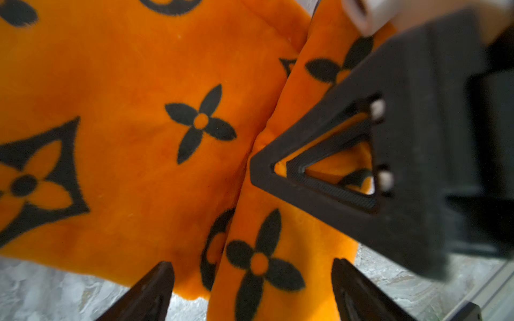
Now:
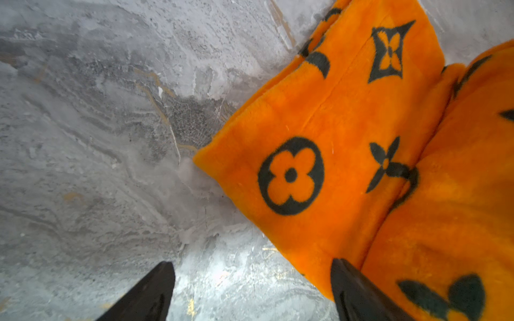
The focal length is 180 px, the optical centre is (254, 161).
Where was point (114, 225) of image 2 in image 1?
out of view
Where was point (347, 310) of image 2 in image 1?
on the gripper
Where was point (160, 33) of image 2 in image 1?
out of view
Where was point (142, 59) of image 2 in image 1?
out of view
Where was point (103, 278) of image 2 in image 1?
out of view
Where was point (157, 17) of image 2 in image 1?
out of view
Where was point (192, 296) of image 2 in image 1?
out of view
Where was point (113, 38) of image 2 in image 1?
out of view
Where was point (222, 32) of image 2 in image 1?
out of view
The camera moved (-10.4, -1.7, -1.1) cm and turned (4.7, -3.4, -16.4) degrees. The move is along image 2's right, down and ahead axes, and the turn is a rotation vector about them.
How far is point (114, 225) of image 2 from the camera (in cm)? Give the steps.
In image 1: out of view, so can't triangulate
Depth by eye ~ 11.3 cm
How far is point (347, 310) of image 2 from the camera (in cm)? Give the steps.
In image 1: it moves with the camera, so can't triangulate
Depth by eye ~ 8.2 cm
